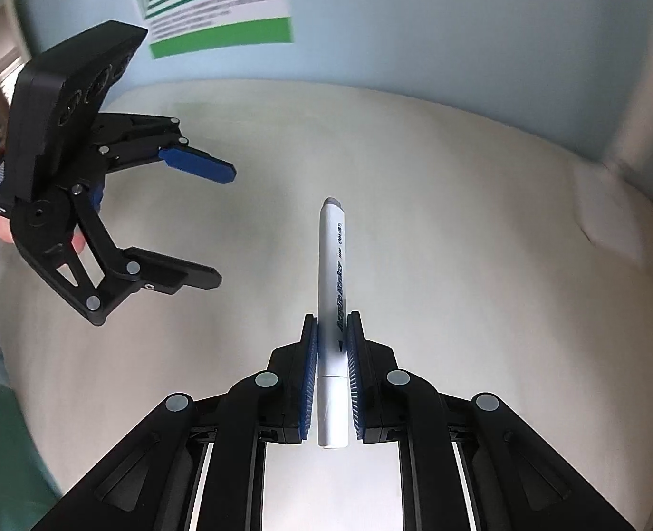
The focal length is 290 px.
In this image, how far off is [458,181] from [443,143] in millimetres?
71

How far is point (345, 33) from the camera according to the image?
13.17 inches

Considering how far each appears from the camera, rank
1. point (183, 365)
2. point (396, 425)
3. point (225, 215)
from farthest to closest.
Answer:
point (225, 215) > point (183, 365) > point (396, 425)

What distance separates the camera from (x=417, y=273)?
0.847 ft

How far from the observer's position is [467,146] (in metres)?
0.338

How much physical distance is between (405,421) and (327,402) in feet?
0.160

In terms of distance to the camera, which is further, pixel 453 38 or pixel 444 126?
pixel 444 126

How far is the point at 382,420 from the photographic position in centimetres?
7.1

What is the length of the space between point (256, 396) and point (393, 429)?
39mm

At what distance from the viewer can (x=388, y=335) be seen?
0.758 ft

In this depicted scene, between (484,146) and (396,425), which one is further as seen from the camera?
(484,146)

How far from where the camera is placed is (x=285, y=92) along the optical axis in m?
0.436

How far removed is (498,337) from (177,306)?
0.293 m

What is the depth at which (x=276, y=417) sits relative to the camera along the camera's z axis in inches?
2.78

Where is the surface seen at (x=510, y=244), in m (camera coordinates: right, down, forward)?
(0.194, -0.021, 0.264)

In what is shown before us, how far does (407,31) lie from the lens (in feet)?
0.960

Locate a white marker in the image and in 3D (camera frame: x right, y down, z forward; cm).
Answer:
[331, 269], at (0.3, 0.2, 13.7)

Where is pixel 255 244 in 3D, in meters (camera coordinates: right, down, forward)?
(-0.068, -0.020, 0.277)
